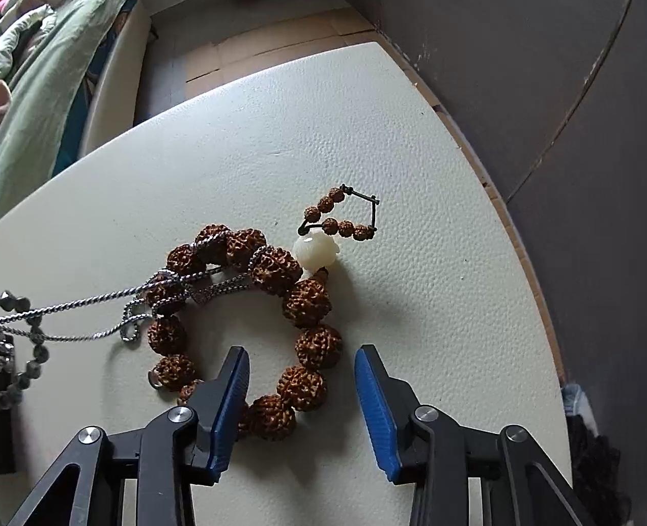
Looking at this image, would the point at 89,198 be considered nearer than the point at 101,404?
No

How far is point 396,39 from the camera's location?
2.556 ft

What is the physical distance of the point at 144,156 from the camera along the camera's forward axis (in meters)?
0.18

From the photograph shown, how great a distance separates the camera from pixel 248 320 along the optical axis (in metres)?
0.14

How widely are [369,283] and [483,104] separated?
638 mm

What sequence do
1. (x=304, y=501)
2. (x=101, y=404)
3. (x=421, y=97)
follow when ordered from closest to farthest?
1. (x=304, y=501)
2. (x=101, y=404)
3. (x=421, y=97)

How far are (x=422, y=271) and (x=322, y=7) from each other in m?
1.33

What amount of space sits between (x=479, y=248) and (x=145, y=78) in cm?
131.2

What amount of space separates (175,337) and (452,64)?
0.78 meters

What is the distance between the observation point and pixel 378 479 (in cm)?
10.6

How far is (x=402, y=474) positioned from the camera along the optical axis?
0.204ft

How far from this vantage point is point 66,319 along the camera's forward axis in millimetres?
145

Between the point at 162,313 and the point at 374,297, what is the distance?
9.6 centimetres

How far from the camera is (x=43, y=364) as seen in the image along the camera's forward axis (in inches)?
5.36

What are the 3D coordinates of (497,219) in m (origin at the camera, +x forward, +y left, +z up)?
(0.134, -0.084, 0.022)

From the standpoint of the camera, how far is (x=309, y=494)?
0.349 ft

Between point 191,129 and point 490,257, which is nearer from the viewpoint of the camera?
point 490,257

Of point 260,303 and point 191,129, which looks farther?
point 191,129

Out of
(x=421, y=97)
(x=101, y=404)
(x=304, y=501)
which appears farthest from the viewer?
(x=421, y=97)

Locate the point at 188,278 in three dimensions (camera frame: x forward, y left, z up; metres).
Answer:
(0.129, 0.060, -0.006)

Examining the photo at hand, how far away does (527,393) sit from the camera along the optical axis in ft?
0.35

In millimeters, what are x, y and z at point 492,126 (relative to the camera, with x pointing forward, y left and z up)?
(553, -364, 292)

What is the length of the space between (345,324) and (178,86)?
109.5cm
